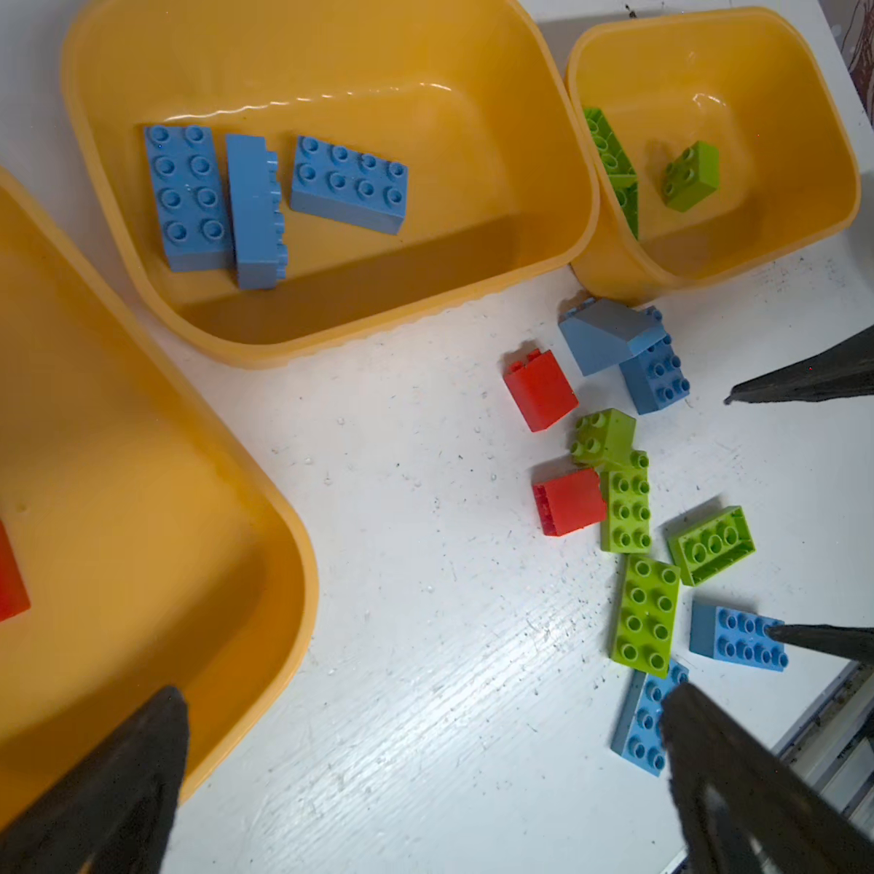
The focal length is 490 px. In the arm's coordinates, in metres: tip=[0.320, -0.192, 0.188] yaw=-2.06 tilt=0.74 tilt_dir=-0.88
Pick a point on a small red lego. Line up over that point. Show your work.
Small red lego: pixel (537, 384)
Where the gripper would land: (307, 600)
Error right in the image ~ 0.133 m
Error up in the image ~ 0.116 m
Image right, in the arm's axes = (cos(yaw), sin(yaw)) = (cos(-2.06), sin(-2.06)) = (-0.470, -0.883)
Image up, in the arm's axes = (-sin(yaw), cos(yaw)) = (0.883, -0.470)
Move = error right * image right + error up * image up = 0.133 * (-0.470, -0.883) + 0.116 * (0.883, -0.470) = (0.040, -0.172) m
Goal = tip + move = (0.320, -0.192) + (0.040, -0.172) = (0.360, -0.364) m
Length of the move = sqrt(0.040**2 + (-0.172)**2) = 0.177 m
Lined up before the move (within 0.02 m)? 0.177 >= 0.02, so no
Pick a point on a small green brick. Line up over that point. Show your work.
Small green brick: pixel (692, 174)
Where the gripper would land: (307, 600)
Error right in the image ~ 0.257 m
Error up in the image ~ 0.269 m
Image right, in the arm's axes = (cos(yaw), sin(yaw)) = (cos(-2.06), sin(-2.06)) = (-0.470, -0.883)
Image up, in the arm's axes = (-sin(yaw), cos(yaw)) = (0.883, -0.470)
Move = error right * image right + error up * image up = 0.257 * (-0.470, -0.883) + 0.269 * (0.883, -0.470) = (0.117, -0.353) m
Goal = tip + move = (0.320, -0.192) + (0.117, -0.353) = (0.437, -0.545) m
Length of the move = sqrt(0.117**2 + (-0.353)**2) = 0.372 m
Lined up before the move (within 0.02 m)? 0.372 >= 0.02, so no
